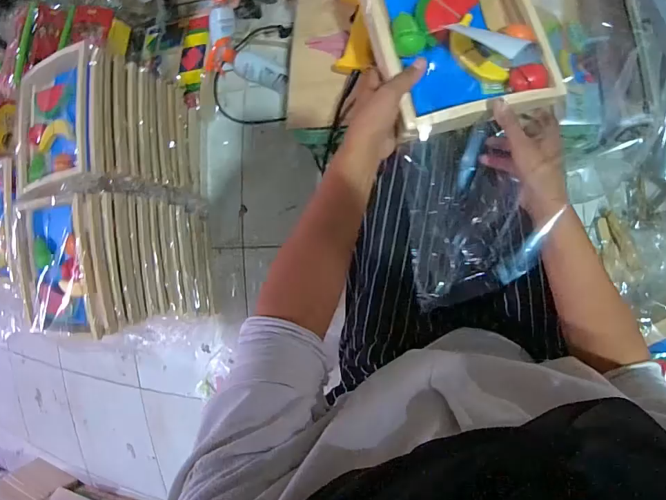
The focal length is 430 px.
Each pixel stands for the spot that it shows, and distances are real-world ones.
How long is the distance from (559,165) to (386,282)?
0.836 feet

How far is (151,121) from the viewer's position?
0.797 metres

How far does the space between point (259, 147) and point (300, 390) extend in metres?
0.811

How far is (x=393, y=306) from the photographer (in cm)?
53.2

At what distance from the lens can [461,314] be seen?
0.536 metres

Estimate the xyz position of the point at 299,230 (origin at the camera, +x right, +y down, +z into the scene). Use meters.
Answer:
(-0.033, -0.019, 0.423)

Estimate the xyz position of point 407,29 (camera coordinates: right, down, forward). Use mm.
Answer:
(80, -258, 448)

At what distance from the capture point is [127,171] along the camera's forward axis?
0.717m

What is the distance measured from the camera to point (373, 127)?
1.392ft

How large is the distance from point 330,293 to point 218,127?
74.8 cm

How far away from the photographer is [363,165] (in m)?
0.429

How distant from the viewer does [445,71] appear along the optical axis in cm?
46.8

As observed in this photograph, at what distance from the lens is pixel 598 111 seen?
536mm

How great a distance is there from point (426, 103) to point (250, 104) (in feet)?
2.155

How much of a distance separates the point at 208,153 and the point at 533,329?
2.849ft

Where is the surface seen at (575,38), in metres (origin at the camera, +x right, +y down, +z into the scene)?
(0.372, -0.332, 0.527)

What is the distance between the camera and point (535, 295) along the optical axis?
487 millimetres
